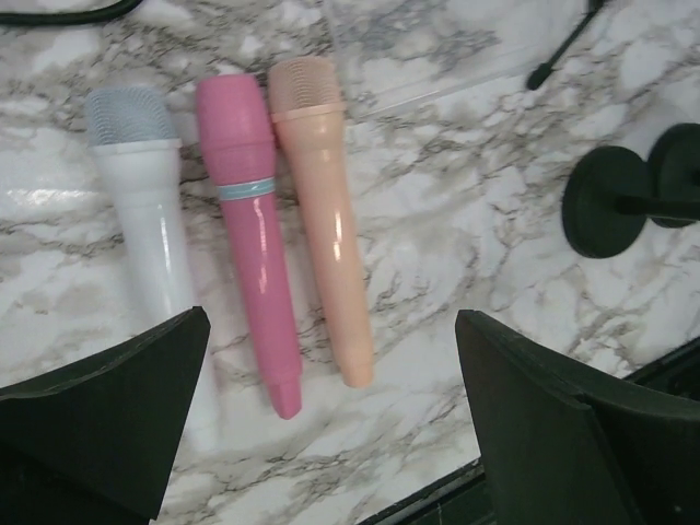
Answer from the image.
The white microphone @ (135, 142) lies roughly 155 mm from the fingertips.
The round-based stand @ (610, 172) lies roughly 368 mm from the fingertips.
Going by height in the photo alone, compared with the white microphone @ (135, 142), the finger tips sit lower.
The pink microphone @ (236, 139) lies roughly 147 mm from the fingertips.
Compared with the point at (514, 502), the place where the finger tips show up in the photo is higher.
